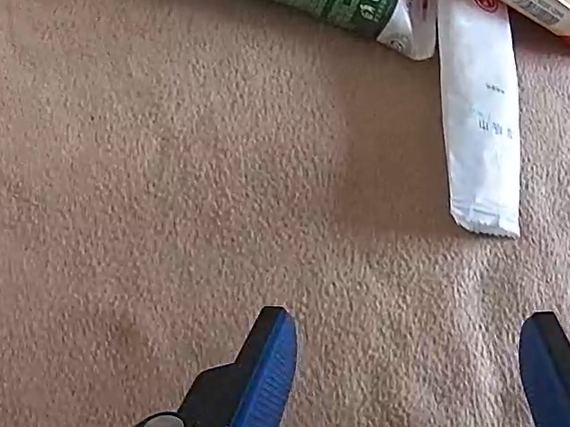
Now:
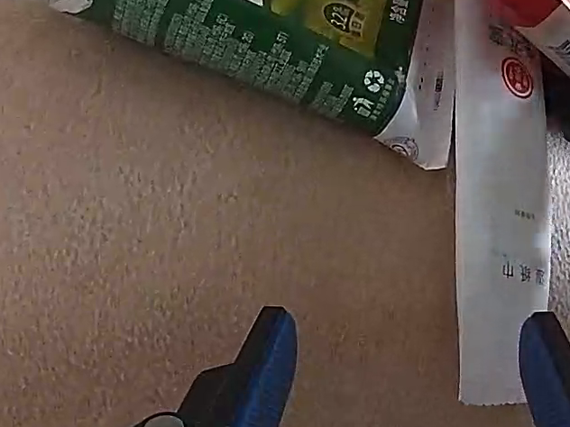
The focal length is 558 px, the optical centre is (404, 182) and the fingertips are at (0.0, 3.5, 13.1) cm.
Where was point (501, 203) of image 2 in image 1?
[476, 81]
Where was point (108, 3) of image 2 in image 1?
out of view
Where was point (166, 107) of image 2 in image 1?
[221, 19]
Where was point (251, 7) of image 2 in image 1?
out of view
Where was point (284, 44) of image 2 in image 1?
out of view
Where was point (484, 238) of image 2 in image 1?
[464, 105]
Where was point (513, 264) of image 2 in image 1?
[487, 121]
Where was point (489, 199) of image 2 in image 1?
[467, 79]
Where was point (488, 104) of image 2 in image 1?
[463, 18]
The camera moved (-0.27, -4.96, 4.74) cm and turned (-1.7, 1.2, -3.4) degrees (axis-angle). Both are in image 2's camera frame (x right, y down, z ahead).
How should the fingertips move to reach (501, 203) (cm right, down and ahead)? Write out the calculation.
In image 1: (476, 81)
Lens distortion: small
With the camera's turn undone = (476, 81) rotated by (1.7, -1.2, 3.4) degrees = (471, 68)
Shift in y = 68 - 203 = -135 px
Pixels from centre = 68 - 182 = -114 px
Depth = (focal length * move down - pixels from centre * move ahead) / shift = (558 * (-4.96) - (-114) * 4.74) / (-135) = (-2767.68 - (-540.36)) / (-135) = -2227.32 / (-135) = 16.5 cm
Right of the camera = (x - centre x) * depth / focal length = (501 - 404) * 16.5 / 558 = 2.9 cm
Down from the camera = (y - centre y) * depth / focal length = (203 - 182) * 16.5 / 558 = 0.6 cm
Offset = (right, down, depth) - fingertips = (2.9, 0.6, 16.5) - (0.0, 3.5, 13.1) = (2.9, -2.9, 3.4) cm
Between the fingers? no
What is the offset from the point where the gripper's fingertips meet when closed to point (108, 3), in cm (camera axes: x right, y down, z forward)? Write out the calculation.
In image 1: out of view, so can't triangulate
Estimated depth ~ 12.6 cm
Right of the camera ~ -7.8 cm
Down from the camera ~ -4.7 cm
Offset = (right, down, depth) - fingertips = (-7.8, -4.7, 12.6) - (0.0, 3.5, 13.1) = (-7.8, -8.2, -0.5) cm
Between the fingers? no
